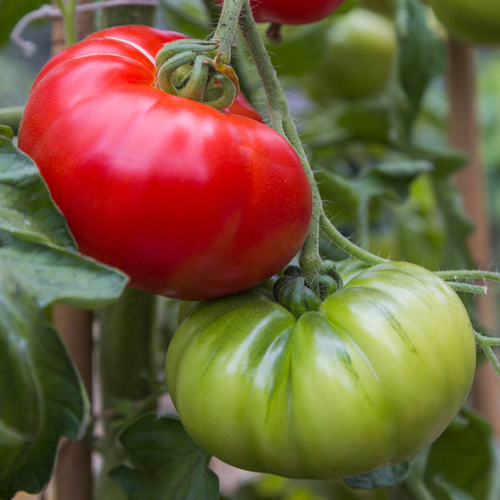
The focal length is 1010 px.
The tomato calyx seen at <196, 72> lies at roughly 33.9 centimeters from the camera.
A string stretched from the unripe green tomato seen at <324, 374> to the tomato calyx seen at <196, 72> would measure 10.9 centimeters.
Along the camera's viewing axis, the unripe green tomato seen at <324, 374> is 32.9 centimeters out.
